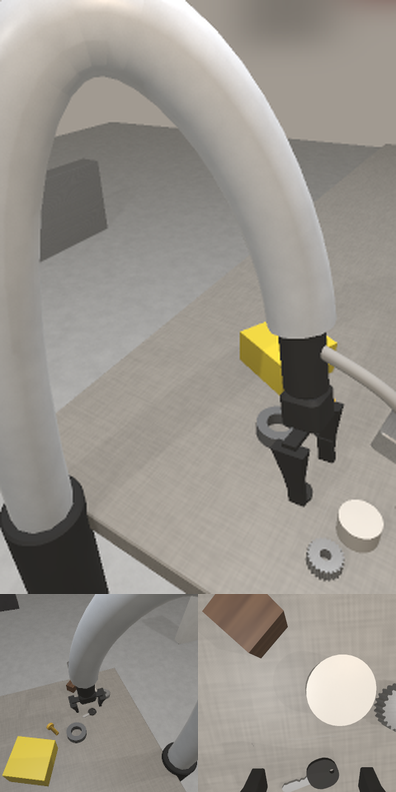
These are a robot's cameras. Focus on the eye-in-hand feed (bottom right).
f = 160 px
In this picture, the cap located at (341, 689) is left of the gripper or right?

The answer is right.

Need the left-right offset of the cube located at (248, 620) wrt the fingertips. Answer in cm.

Just about 3.3 cm left.

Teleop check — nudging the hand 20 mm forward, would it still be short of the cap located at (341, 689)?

Nope

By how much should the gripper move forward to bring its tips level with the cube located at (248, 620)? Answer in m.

Approx. 0.008 m.

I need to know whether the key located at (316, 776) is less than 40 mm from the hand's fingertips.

Yep

